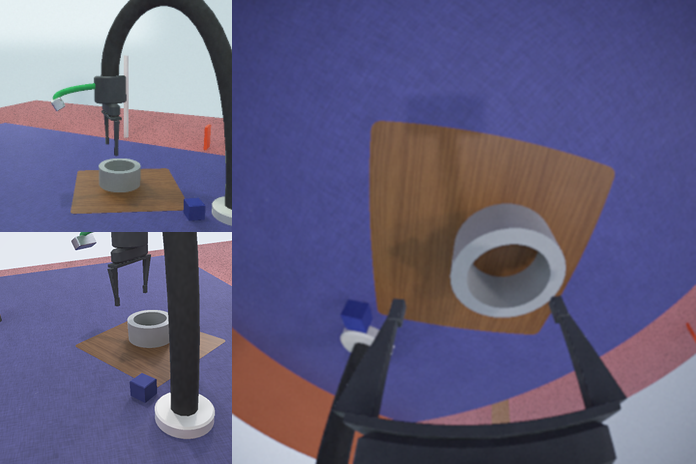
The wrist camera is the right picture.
Prompt: From this vantage point, how far off is the cube @ (356, 316)?
Response: 27.3 cm or so.

Prompt: Distance of pixel (296, 171) from the lens?
Response: Its depth is about 20.6 cm.

Prompt: Is it pixel (263, 124) or pixel (287, 392) that's closer to the camera?
Response: The nearer one is pixel (263, 124).

Prompt: Depth order question: does pixel (690, 130) come after pixel (331, 29) going away from the camera? Write 1 for yes and 0 for no.
Response: 1

Prompt: Can you tell how far pixel (534, 41) is from the camera?
Response: Its depth is about 14.4 cm.

Prompt: Say whether pixel (569, 173) is located less than 37 cm from the camera that shot this. Write 1 for yes and 0 for no.
Response: 1

Prompt: Please estimate how far pixel (296, 171) lies from pixel (569, 173).
Response: approx 28.1 cm

